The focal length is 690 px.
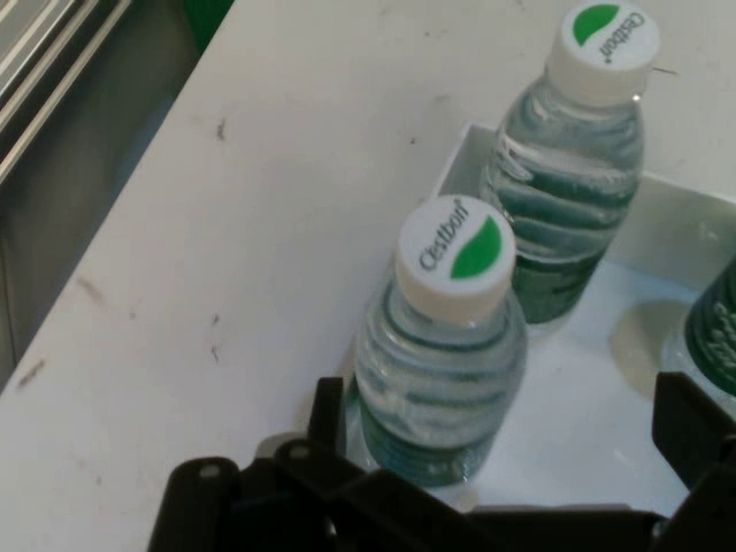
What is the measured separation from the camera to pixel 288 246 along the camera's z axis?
15.80 inches

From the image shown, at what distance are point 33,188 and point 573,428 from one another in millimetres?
519

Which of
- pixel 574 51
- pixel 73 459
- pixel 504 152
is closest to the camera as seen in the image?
pixel 574 51

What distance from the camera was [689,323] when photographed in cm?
32.5

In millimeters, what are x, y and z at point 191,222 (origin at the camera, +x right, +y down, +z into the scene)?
(-105, -31, 412)

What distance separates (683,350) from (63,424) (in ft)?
1.004

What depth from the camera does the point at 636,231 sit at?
355 mm

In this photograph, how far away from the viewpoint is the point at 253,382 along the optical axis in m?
0.363

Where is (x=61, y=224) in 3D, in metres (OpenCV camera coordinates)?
(-0.306, -0.050, 0.700)

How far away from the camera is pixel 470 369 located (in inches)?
8.21

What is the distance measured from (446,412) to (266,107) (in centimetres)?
28.9

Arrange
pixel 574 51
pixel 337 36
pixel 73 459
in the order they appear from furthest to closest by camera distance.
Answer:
pixel 337 36, pixel 73 459, pixel 574 51

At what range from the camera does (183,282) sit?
1.289ft

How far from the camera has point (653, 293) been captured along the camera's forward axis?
1.231 ft

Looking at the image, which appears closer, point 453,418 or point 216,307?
point 453,418

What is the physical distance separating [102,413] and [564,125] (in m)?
0.265

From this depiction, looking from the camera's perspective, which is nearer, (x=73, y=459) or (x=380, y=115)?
(x=73, y=459)

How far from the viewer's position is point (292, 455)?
0.418 ft

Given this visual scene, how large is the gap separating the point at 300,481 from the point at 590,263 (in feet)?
0.669

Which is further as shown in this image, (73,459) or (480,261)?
(73,459)

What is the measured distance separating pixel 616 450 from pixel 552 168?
6.35 inches

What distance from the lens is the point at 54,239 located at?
0.698m

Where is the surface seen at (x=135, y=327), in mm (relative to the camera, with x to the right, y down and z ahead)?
(-127, 28, 381)
